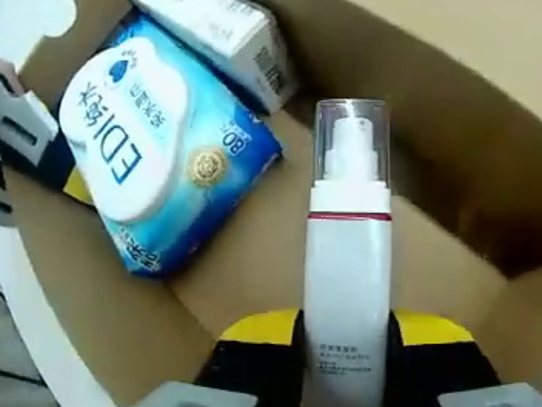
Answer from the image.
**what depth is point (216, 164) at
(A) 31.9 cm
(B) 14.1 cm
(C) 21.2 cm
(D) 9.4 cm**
(B)

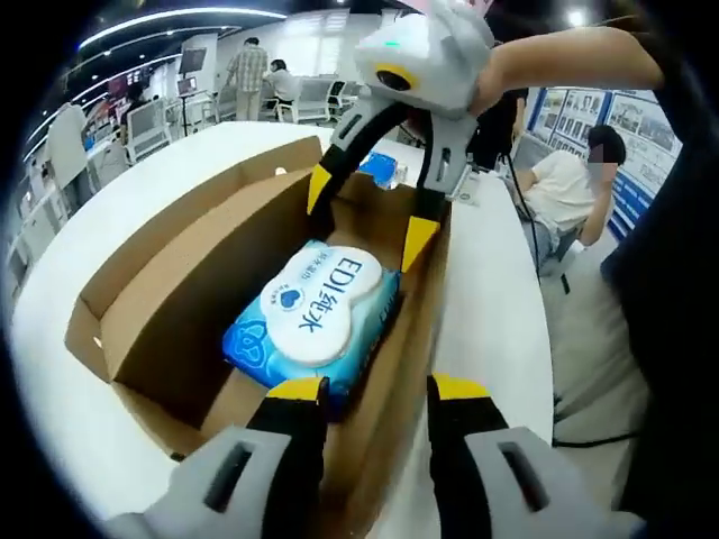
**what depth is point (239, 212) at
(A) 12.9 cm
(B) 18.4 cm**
(B)

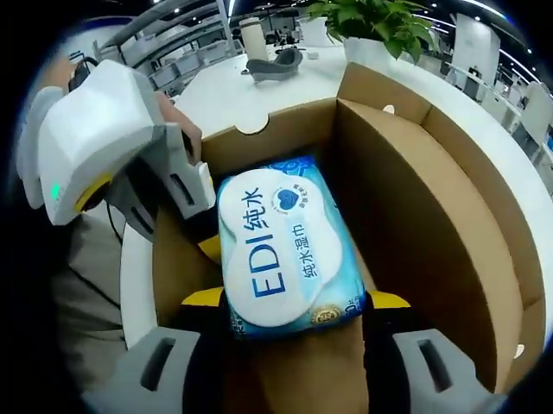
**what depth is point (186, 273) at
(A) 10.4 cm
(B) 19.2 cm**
(A)

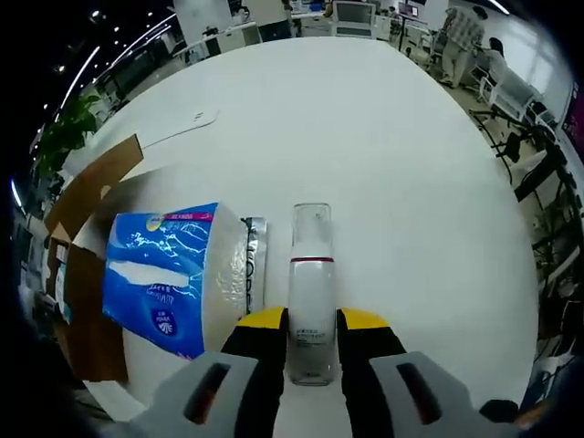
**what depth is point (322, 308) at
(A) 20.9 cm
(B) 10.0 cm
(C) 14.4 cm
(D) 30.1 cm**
(B)

